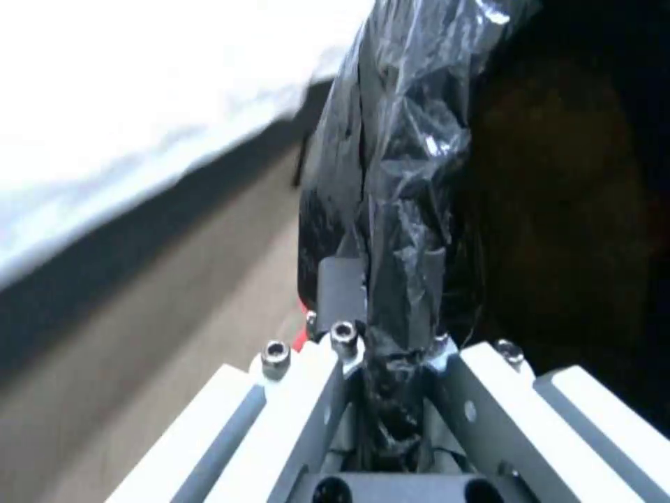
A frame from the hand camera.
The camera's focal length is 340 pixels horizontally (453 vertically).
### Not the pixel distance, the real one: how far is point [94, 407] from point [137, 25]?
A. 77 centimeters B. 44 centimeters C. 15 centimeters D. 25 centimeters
B. 44 centimeters

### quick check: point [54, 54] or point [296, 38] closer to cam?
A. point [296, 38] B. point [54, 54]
B. point [54, 54]

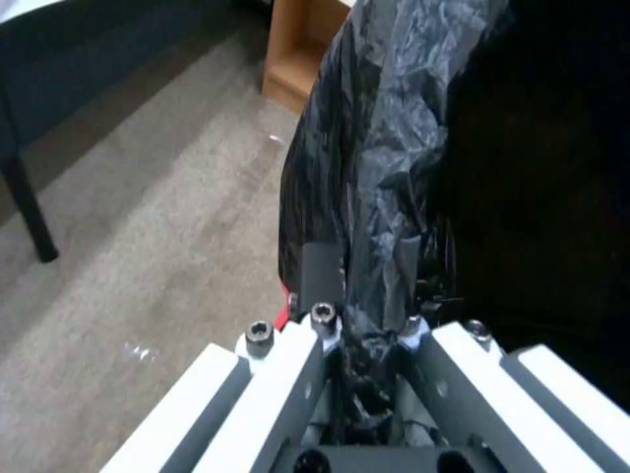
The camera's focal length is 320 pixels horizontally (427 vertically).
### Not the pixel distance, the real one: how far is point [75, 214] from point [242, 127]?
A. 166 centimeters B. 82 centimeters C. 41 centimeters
C. 41 centimeters

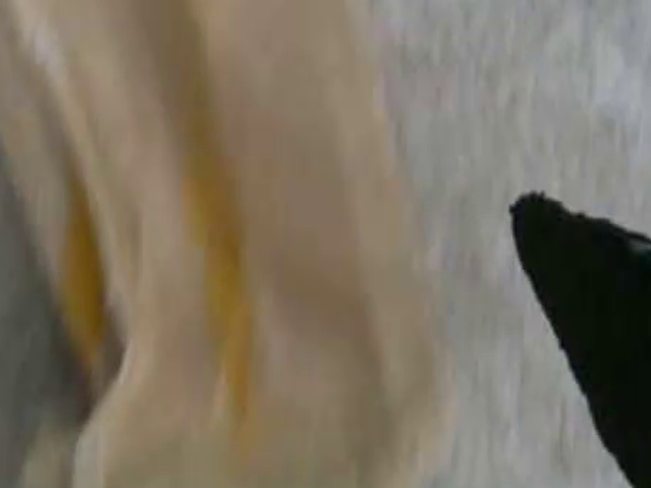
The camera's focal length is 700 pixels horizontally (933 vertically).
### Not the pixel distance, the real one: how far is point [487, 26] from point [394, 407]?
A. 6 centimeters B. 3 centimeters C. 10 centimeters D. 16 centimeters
C. 10 centimeters

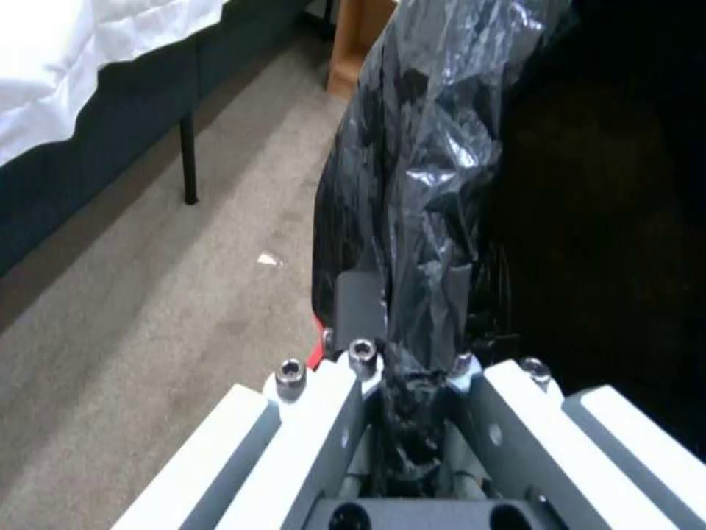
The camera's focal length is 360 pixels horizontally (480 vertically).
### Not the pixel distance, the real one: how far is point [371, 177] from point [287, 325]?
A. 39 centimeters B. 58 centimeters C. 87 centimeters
B. 58 centimeters

